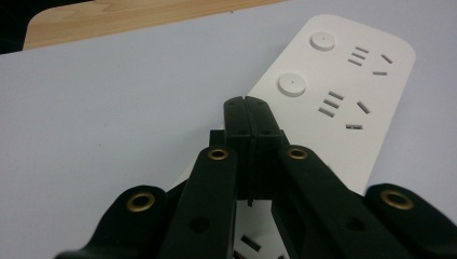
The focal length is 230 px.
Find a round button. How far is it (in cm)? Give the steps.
Position in the image: (322, 40)
Edges: (310, 42), (334, 42)
Apparent span = 334 - 310 = 24 px
True span ~ 1.4 cm
Depth = focal length * true span / apparent span = 230 * 1.4 / 24 = 13.4 cm
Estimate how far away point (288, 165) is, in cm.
7.1
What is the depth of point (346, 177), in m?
0.098
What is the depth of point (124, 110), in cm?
15.8
